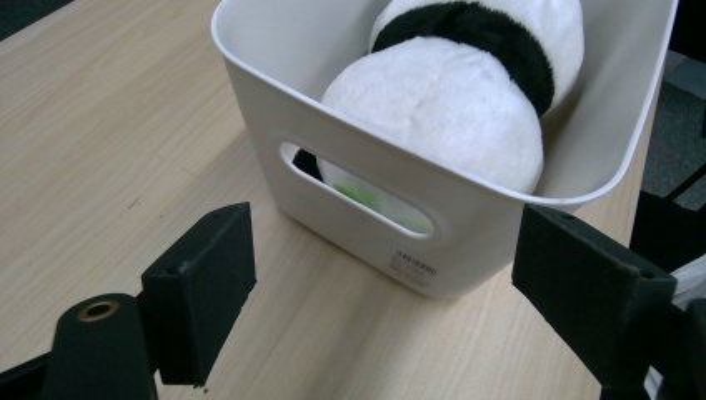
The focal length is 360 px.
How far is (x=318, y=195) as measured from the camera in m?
0.202

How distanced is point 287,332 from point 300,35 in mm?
192

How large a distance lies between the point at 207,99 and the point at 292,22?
153mm

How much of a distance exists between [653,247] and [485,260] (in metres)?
0.367

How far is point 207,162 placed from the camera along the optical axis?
0.299m

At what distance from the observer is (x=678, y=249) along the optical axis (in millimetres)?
398

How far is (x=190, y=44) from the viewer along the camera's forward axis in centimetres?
37.5

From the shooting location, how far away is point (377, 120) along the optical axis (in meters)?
0.182

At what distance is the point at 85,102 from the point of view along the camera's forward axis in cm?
32.8

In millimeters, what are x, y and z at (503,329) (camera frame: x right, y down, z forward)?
(100, 86, 240)

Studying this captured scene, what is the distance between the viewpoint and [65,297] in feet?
0.788

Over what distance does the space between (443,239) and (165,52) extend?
0.351 meters

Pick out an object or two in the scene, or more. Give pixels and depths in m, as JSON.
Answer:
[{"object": "bin", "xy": [417, 242], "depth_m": 0.181}]

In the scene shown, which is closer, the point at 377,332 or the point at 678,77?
the point at 377,332

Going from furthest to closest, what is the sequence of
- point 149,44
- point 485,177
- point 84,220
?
point 149,44
point 84,220
point 485,177

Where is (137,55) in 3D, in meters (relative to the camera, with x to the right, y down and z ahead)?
(-0.218, -0.146, 0.362)

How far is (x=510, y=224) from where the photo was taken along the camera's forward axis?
0.448ft

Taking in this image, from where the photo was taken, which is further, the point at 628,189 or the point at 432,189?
the point at 628,189
